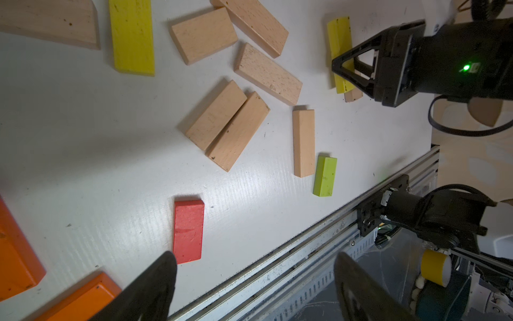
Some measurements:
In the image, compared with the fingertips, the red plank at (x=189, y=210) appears higher.
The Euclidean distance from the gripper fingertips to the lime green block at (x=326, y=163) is 21.9 centimetres.
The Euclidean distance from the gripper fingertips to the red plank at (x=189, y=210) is 11.2 centimetres.
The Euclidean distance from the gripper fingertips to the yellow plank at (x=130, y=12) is 19.4 centimetres.
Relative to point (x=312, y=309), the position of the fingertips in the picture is higher.
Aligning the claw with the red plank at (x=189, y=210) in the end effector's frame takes 6.8 centimetres to the left and 3.9 centimetres down.
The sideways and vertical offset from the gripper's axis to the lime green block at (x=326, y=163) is 11.2 centimetres to the right and 4.2 centimetres down.
